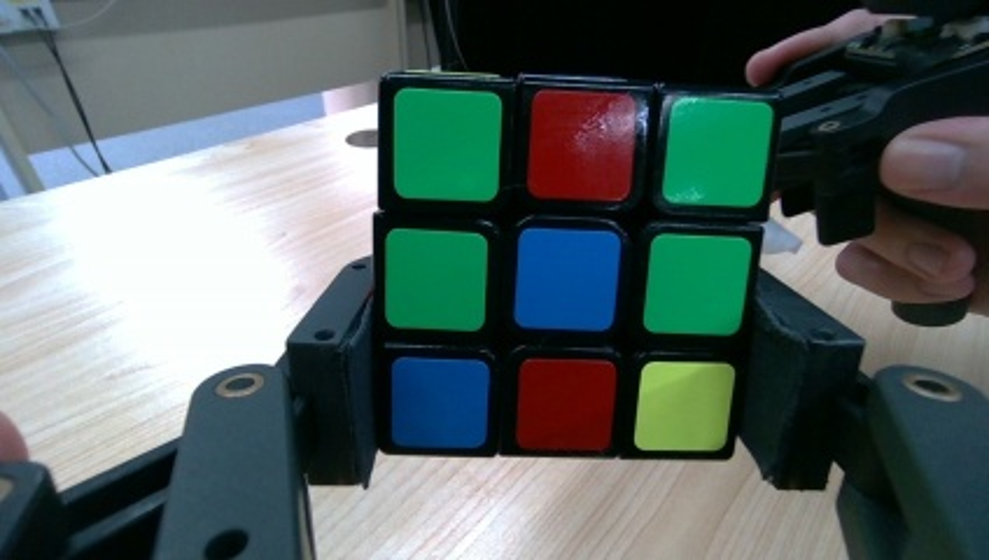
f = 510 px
The estimated depth of the cube at (x=572, y=274) from the camera is 7.8 cm.
The cube at (x=572, y=274) is approximately 5.9 cm in width.
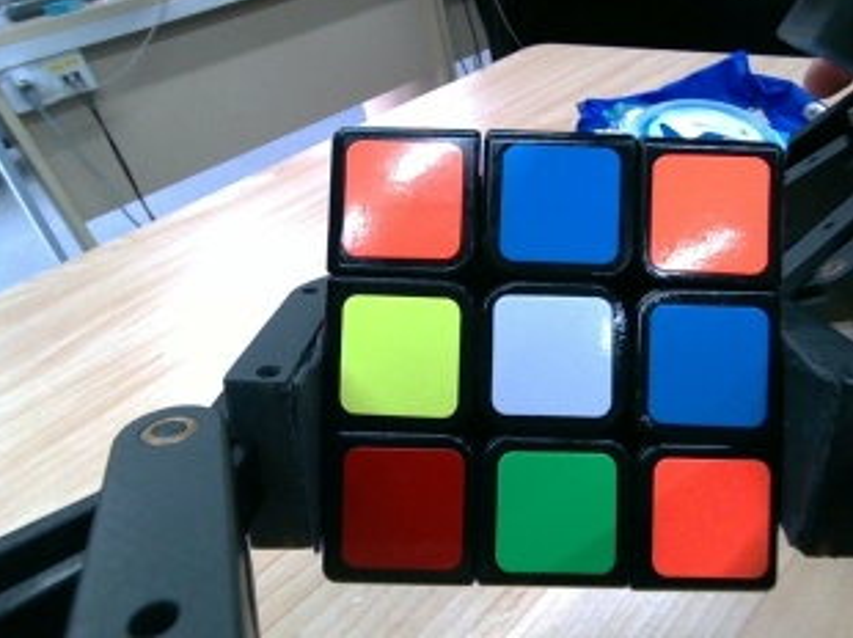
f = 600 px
The estimated depth of the cube at (x=554, y=358) from the camera is 8.0 cm.
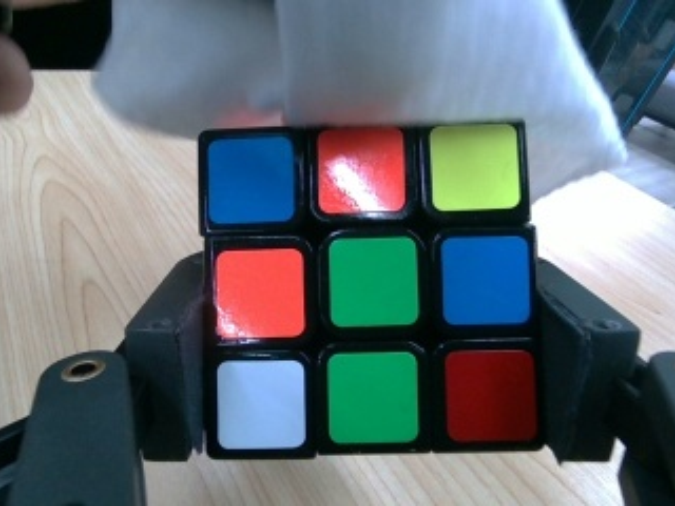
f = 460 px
The estimated depth of the cube at (x=372, y=285) from the camera is 8.1 cm.
